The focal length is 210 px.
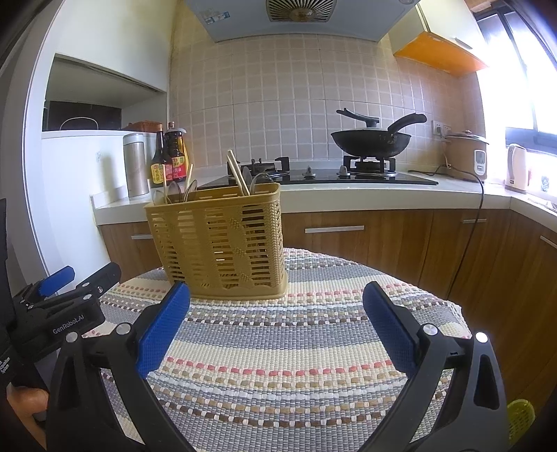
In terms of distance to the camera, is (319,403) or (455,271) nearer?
(319,403)

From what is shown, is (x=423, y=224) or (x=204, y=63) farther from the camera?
(x=204, y=63)

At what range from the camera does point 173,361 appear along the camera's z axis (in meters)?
0.179

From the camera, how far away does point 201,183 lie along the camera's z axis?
2.445 feet

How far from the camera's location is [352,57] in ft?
2.589

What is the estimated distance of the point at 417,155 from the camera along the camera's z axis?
3.085 feet

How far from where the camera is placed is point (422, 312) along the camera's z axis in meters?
0.209

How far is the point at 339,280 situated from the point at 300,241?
7.88 inches

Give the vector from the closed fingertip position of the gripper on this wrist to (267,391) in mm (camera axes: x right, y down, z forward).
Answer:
(-10, 111, 21)

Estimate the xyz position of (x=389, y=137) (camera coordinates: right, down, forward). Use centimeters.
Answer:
(34.9, -28.0, 56.3)

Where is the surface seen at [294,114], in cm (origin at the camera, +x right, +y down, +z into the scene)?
(8.0, -53.0, 91.2)

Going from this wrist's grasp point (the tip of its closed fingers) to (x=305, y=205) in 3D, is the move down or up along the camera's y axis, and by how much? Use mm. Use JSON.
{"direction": "up", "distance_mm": 82}

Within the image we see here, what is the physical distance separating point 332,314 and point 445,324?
0.492 feet

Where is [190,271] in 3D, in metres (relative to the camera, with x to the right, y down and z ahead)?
(-0.120, 0.061, 0.275)

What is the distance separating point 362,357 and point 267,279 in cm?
15.2

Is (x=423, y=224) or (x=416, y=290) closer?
(x=416, y=290)

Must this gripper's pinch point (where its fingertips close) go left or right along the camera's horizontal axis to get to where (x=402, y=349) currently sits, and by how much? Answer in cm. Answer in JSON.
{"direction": "right", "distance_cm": 4.6}

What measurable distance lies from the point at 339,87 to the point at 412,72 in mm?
490

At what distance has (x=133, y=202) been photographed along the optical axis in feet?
1.582

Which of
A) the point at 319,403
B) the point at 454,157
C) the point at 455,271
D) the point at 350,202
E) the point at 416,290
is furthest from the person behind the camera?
the point at 454,157

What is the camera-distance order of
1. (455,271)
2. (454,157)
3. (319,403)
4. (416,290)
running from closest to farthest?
(319,403) < (416,290) < (455,271) < (454,157)

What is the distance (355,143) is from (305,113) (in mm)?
390

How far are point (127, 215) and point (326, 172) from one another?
66.4cm

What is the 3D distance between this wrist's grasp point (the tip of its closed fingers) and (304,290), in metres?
0.175

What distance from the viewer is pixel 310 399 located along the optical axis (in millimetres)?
139

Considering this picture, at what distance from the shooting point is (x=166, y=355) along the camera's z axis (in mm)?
186

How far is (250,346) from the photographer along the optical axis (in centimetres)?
20.4
